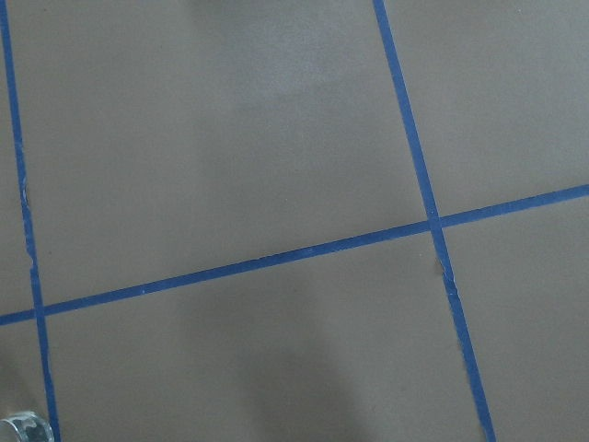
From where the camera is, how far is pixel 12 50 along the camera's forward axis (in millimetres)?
466

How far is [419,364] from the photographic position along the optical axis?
388 mm

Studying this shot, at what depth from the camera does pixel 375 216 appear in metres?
0.405

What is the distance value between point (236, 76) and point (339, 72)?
10.5 centimetres

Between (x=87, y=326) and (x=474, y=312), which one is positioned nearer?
(x=474, y=312)

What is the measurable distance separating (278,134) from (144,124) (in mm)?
140

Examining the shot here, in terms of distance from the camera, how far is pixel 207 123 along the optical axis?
0.432m

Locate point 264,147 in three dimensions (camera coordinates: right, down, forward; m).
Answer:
(-0.030, -0.071, 0.423)

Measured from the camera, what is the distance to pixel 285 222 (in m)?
0.414

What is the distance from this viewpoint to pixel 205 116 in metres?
0.433

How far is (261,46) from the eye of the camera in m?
0.433

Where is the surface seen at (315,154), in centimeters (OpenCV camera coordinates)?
(2.0, -6.4, 41.7)

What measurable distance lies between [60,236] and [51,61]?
19.1cm

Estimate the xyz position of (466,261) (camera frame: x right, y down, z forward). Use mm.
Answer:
(158, 39, 392)

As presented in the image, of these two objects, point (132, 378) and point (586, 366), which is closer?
point (586, 366)

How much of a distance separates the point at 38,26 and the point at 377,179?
0.406 metres

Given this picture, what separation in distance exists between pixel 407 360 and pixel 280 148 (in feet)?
0.767

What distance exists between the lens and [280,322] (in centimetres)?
40.5

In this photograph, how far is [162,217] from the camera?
428 mm

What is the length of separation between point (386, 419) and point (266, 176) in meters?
0.253
